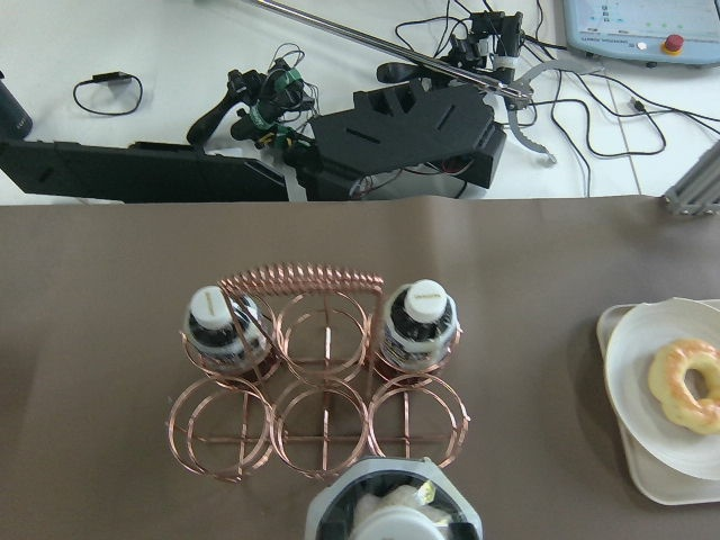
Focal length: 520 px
[request] Which is nearer in depth, the point at (638, 158) or the point at (309, 380)?
A) the point at (638, 158) B) the point at (309, 380)
[reply] B)
[request] Measure how far the point at (414, 271) and the point at (133, 313) are from each other.
A) 35 cm B) 135 cm C) 54 cm D) 86 cm
[reply] A)
[request] Compare the point at (713, 47) with the point at (170, 453): which one is closer to the camera?
A) the point at (713, 47) B) the point at (170, 453)
[reply] B)
[request] farther from camera: the point at (564, 442) or the point at (414, 271)?
A) the point at (564, 442) B) the point at (414, 271)
[reply] B)
[request] Would the point at (133, 313) be more than 83 cm from the camera in this shot?
A) Yes B) No
[reply] B)
[request] What is the Euclidean distance between the point at (713, 47) and the point at (564, 442)?
A) 121 cm B) 81 cm
[reply] B)
